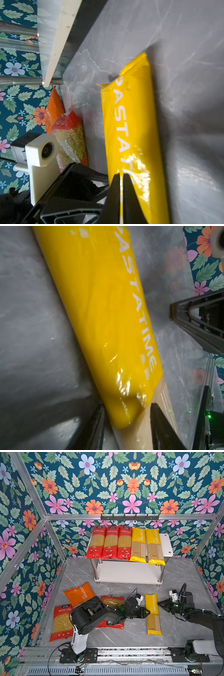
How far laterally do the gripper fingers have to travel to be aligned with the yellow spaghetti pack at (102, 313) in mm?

Left by 17mm.

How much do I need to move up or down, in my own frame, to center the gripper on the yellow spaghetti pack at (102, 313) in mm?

Up by 64mm.

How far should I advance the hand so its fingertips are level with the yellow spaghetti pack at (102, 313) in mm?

23mm.

